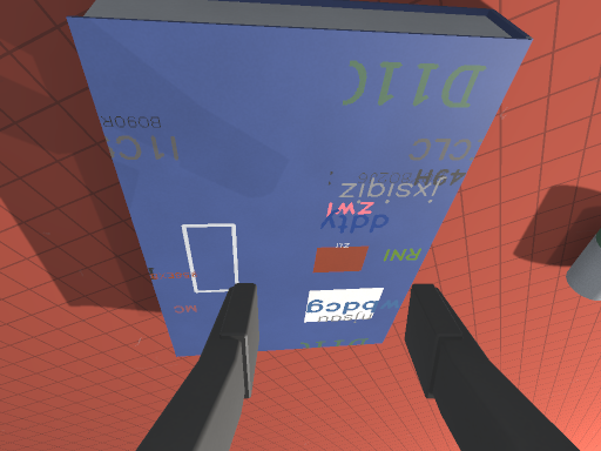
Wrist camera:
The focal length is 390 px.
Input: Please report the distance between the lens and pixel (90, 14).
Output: 4.0 in.
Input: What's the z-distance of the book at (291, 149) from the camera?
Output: 5.1 in.
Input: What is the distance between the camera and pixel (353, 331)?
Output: 8.9 in.
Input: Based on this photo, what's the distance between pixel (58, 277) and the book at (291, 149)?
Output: 6.0 in.
